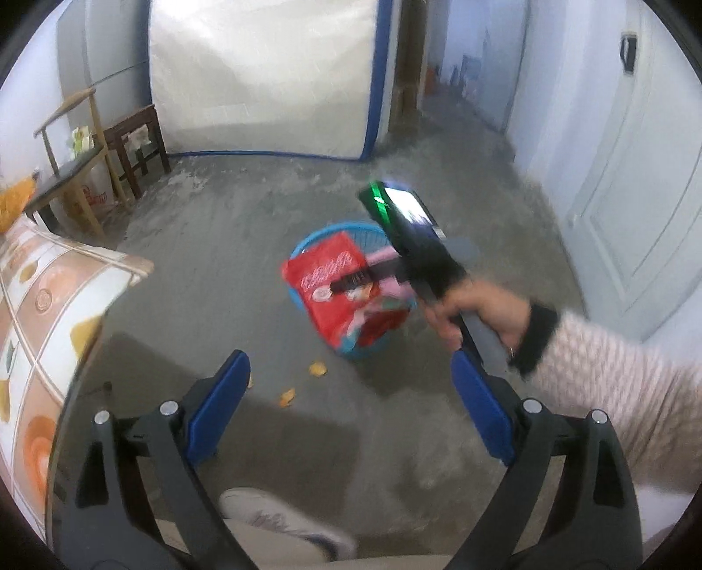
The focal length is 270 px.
Is it the point at (353, 193) or the point at (355, 397) that's farther from the camera?
a: the point at (355, 397)
b: the point at (353, 193)
Answer:
b
Range to the point at (473, 461)?
a: 8.2in
b: 17.1in
Answer:
b
Give me the range from the camera to the point at (356, 151).
a: 45.8in
b: 96.5in
Answer:
a
So how far away from us is the point at (242, 255) in this picture?
a: 252.8in
b: 62.9in
c: 31.4in
d: 126.1in
Answer:
c
Compared with the point at (346, 289), is the point at (278, 438) closer to the camera?
a: Yes
b: No
Answer:
b
Find the distance between the point at (346, 289) and the point at (355, 397).
a: 6.5in
b: 13.5in
Answer:
b
